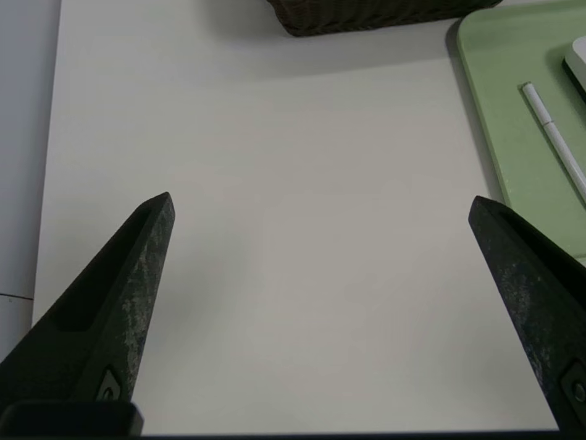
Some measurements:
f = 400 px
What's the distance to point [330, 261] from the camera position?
about 34.3 centimetres
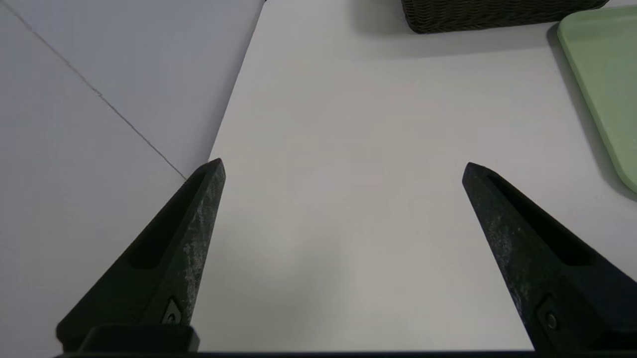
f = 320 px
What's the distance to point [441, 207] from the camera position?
about 30.4 centimetres
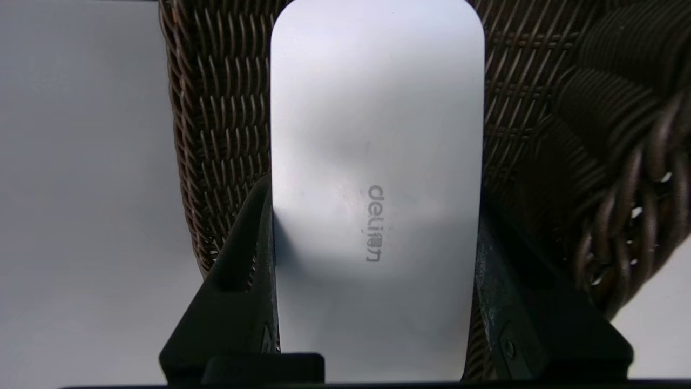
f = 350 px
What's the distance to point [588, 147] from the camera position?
about 10.2 centimetres
